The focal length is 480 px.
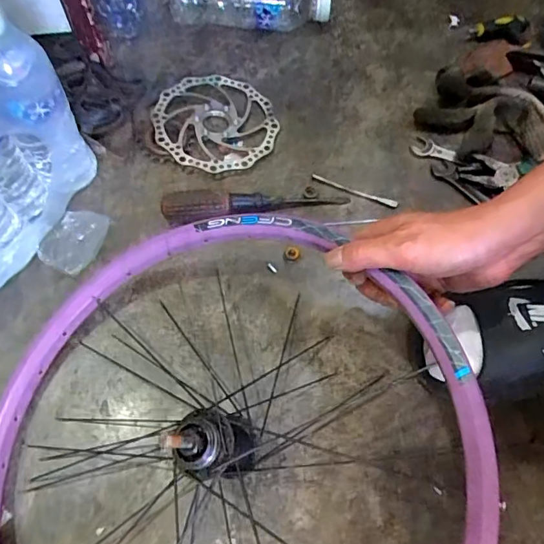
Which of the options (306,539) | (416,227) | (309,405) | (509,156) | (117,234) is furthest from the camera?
(509,156)

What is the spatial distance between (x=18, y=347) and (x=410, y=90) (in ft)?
1.855

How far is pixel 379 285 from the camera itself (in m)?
0.385

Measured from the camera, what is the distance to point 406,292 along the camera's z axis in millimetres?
367

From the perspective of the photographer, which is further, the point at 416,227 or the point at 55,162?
the point at 55,162

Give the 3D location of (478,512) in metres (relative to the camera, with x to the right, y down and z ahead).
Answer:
(0.123, 0.143, 0.287)

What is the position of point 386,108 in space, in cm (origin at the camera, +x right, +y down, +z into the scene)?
(15.0, -21.4, 63.2)

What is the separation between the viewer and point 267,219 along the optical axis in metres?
0.438

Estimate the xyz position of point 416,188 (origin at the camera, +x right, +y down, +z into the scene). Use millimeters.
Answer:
(172, -99, 575)

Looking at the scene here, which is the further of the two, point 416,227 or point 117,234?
point 117,234

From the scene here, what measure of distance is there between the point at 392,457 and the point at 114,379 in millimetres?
281

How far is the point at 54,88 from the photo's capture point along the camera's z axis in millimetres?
453

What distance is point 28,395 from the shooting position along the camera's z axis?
0.455m

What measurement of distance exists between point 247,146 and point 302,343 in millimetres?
251

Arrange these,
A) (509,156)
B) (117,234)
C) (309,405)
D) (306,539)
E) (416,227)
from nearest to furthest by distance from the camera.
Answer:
(416,227)
(306,539)
(309,405)
(117,234)
(509,156)

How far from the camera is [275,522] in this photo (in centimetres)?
43.4

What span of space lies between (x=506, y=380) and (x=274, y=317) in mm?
229

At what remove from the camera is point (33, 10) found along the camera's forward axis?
0.587m

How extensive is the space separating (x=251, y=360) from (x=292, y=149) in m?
0.271

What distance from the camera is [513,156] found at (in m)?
0.628

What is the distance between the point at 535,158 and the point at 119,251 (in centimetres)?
48.8

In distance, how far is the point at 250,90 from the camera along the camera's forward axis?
628mm

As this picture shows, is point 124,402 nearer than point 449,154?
Yes
